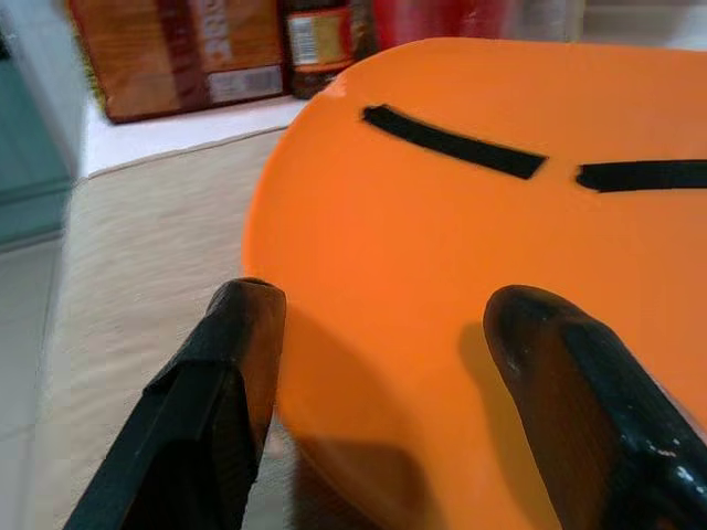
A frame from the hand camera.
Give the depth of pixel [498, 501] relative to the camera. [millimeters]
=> 81
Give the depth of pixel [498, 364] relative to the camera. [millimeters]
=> 95
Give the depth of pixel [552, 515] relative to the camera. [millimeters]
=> 77
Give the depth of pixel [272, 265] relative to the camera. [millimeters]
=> 136
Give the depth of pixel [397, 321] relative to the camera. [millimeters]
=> 115
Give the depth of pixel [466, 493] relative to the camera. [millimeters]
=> 83
